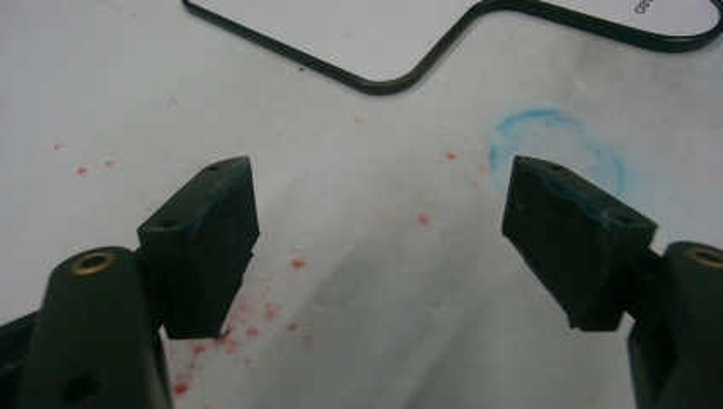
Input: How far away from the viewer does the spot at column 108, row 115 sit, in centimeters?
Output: The depth is 17.5 cm.
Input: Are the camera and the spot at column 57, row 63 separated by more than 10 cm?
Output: yep
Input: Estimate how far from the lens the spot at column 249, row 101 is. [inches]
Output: Maybe 6.6 in.
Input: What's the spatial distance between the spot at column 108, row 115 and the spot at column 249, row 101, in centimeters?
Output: 7.0 cm
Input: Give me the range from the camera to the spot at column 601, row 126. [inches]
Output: Roughly 5.5 in.
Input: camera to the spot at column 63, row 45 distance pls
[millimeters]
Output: That's 209 mm.
